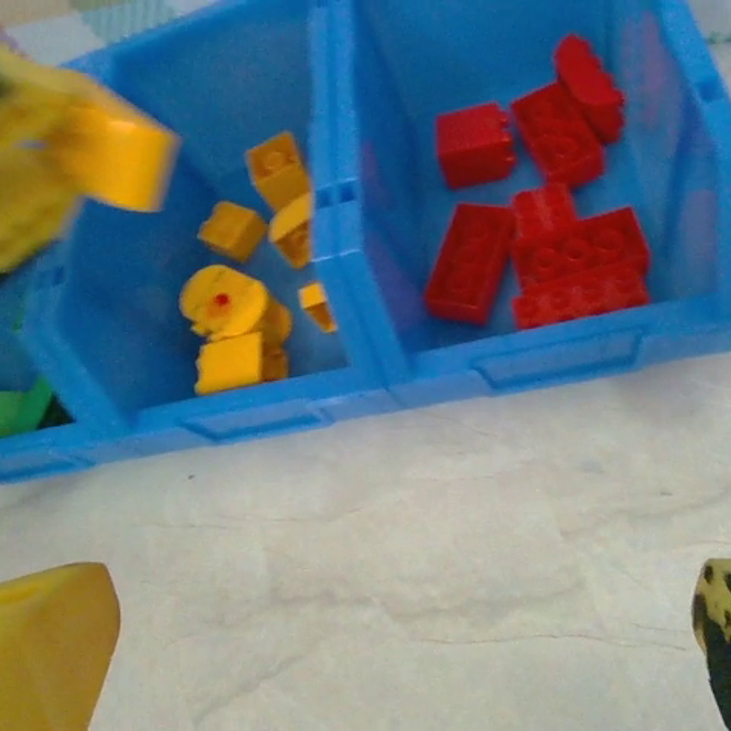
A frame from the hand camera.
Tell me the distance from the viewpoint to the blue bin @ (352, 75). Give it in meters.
0.283 m
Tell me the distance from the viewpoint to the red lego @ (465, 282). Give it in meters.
0.321 m
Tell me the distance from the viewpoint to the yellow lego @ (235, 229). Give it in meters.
0.395 m
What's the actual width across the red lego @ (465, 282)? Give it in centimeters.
3.6 cm
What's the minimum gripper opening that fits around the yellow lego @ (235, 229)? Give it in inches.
1.4 in
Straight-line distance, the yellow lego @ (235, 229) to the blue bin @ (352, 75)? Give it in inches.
5.8 in
